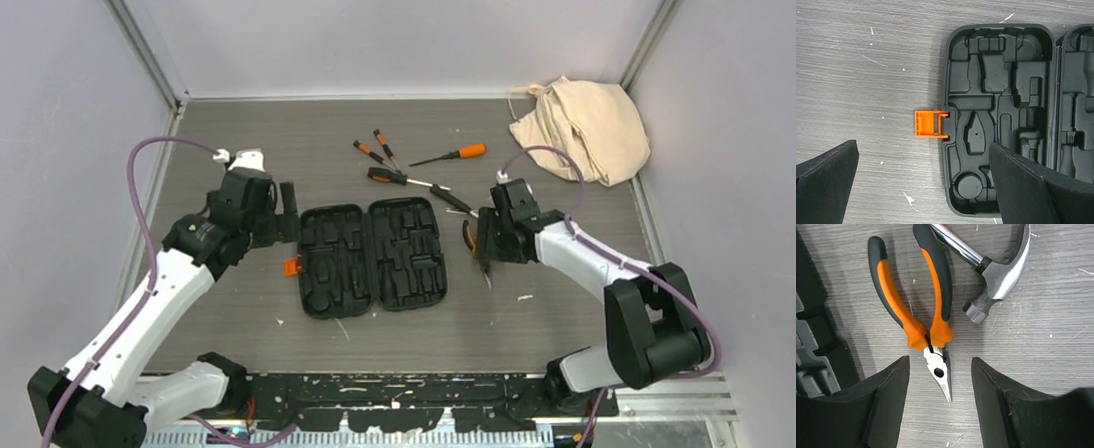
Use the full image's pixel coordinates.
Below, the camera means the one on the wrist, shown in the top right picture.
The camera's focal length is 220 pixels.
<question>After a 50 millimeters push forward along its pointing axis, is the end effector still shy of the case at x=999, y=114?</question>
<answer>yes</answer>
<question>Could you tell me how far to the left or right the case at x=999, y=114 is from the fingers?</question>
<answer>Centering the tool tip on the case at x=999, y=114 calls for a sideways translation of 103 millimeters right.</answer>
